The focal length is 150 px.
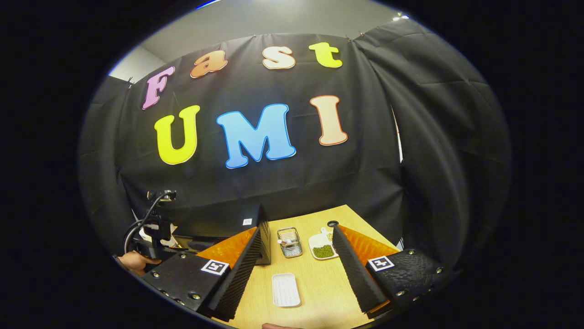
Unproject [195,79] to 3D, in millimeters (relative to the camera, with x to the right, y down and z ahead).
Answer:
(-535, -547, 515)

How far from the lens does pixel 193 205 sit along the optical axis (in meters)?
0.619

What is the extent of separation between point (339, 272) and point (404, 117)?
2.726ft

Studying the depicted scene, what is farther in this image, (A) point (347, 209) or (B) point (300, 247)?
(A) point (347, 209)

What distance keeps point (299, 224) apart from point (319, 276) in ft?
1.110

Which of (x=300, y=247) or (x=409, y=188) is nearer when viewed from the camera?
(x=300, y=247)

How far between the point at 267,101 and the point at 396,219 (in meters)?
1.061

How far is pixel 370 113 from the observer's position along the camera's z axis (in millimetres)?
664

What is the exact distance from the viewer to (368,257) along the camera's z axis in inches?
2.83

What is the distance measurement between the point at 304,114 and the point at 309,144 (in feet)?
0.546

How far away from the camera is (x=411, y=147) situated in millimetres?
564

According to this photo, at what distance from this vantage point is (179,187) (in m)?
0.592

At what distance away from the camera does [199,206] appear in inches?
24.67

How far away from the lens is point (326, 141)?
69.2 cm

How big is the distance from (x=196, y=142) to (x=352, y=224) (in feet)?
2.777

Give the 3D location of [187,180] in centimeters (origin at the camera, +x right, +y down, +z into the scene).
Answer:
(-53.7, 7.1, 59.8)

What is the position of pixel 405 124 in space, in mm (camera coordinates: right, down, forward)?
(585, -255, 561)

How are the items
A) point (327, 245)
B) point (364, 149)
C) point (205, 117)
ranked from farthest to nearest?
point (364, 149), point (205, 117), point (327, 245)

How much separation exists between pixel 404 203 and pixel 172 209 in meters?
1.365

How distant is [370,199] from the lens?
72.9 cm

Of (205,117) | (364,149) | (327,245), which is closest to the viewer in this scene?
(327,245)

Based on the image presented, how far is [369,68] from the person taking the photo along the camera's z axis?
612 mm

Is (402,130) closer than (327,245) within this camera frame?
No
